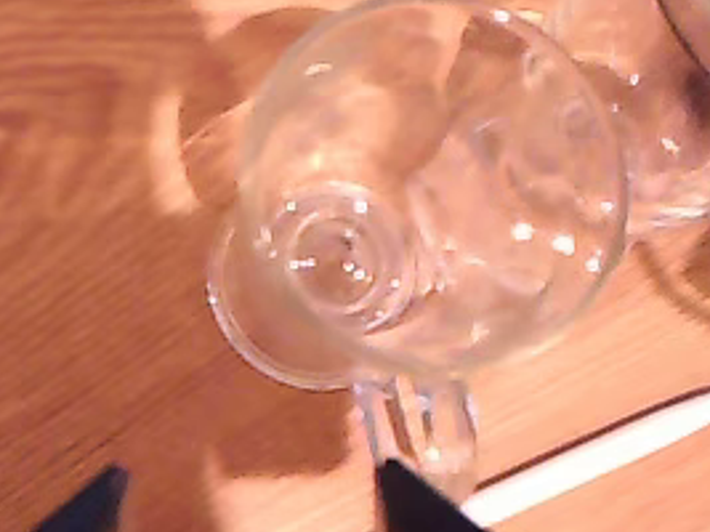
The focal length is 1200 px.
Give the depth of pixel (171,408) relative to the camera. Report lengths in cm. I'd say 29.0 cm.
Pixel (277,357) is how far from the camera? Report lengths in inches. 11.6 in, roughly.
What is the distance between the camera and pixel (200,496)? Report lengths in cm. It's about 28.8 cm away.
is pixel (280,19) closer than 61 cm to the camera Yep.
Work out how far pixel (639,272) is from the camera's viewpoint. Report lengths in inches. 12.5 in from the camera.
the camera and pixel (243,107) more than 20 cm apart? Yep.
